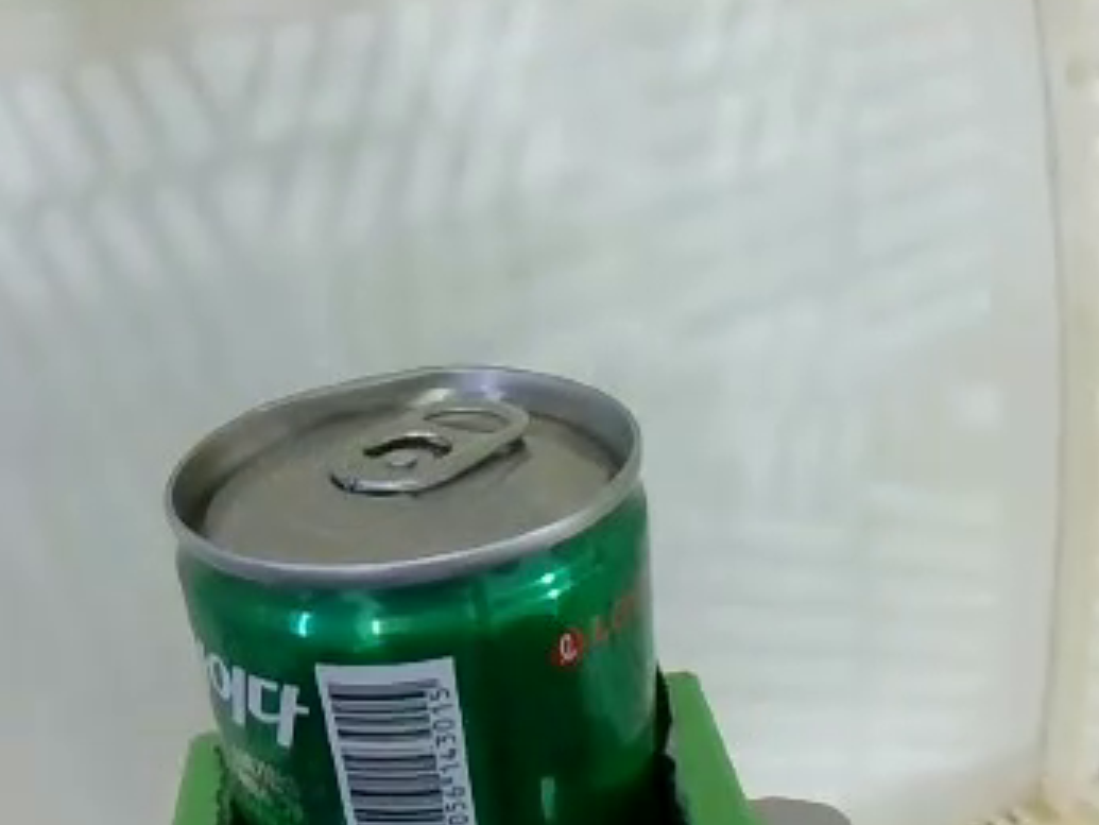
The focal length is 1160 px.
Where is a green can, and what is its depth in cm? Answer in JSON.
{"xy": [415, 546], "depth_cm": 10.9}
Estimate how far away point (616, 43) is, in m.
0.212
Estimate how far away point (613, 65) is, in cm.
21.4
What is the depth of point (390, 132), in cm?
21.3
